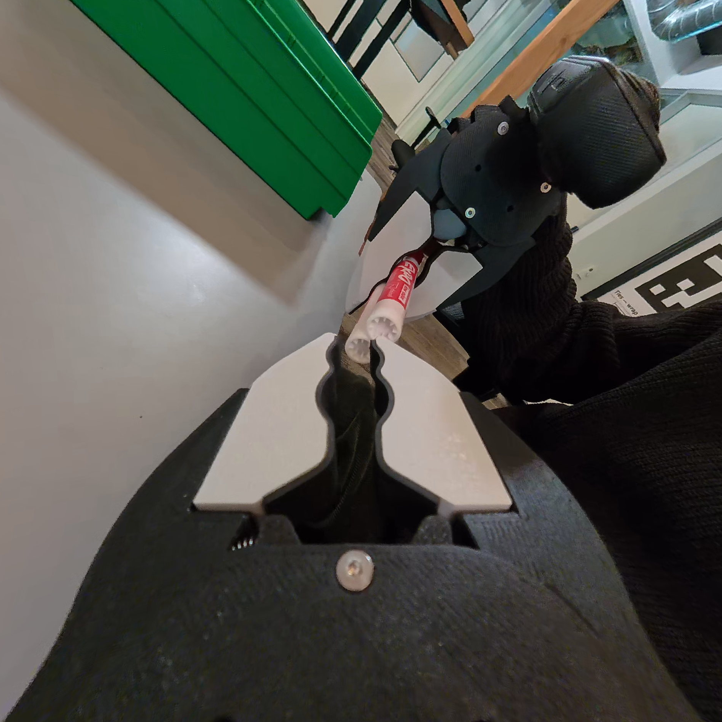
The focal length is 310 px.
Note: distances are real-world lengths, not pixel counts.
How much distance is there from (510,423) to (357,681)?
34.8 cm

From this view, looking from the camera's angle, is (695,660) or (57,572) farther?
(695,660)

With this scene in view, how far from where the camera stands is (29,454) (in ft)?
0.37

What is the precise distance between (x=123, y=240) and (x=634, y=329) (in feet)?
1.52

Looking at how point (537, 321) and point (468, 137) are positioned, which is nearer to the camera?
point (468, 137)

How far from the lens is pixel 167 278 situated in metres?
0.19

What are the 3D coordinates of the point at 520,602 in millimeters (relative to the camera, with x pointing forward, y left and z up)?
(47, -24, -37)

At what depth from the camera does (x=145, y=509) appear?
0.205 ft

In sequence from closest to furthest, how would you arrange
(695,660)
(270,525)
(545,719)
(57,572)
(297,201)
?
(545,719)
(270,525)
(57,572)
(695,660)
(297,201)

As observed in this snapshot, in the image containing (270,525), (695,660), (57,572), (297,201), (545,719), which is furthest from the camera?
(297,201)

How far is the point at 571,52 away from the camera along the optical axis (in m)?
4.07

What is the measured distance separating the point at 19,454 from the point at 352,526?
229mm

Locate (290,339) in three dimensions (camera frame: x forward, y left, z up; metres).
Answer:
(0.240, 0.055, 0.016)

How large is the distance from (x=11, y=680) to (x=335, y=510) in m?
0.21

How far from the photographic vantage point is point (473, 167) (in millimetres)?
176

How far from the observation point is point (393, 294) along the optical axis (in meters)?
0.17

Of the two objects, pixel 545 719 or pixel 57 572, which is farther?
pixel 57 572

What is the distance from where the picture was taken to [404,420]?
0.08 m

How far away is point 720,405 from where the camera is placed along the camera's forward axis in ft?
0.75

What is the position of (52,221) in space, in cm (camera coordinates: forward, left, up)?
(15.7, 15.7, 7.1)

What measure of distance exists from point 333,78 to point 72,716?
1.807 feet

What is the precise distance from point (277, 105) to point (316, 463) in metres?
0.32

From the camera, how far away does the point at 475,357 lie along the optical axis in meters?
0.44
